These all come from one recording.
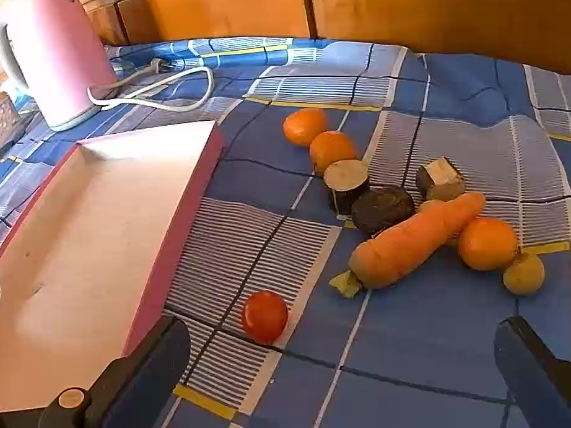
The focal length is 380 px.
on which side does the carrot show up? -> right
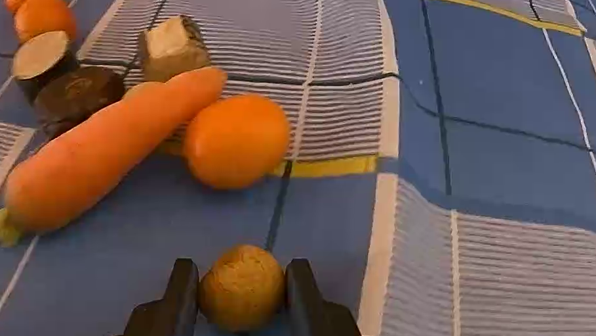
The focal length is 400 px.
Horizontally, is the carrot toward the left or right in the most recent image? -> left
